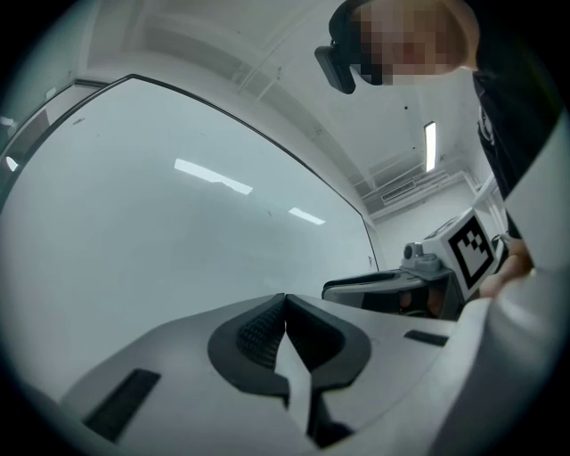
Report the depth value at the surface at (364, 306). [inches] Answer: 4.3 inches
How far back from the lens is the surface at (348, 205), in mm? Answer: 689 millimetres
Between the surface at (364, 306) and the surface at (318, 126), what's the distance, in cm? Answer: 251.9 centimetres
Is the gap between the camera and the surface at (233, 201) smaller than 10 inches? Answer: yes
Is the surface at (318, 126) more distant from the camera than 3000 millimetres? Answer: no
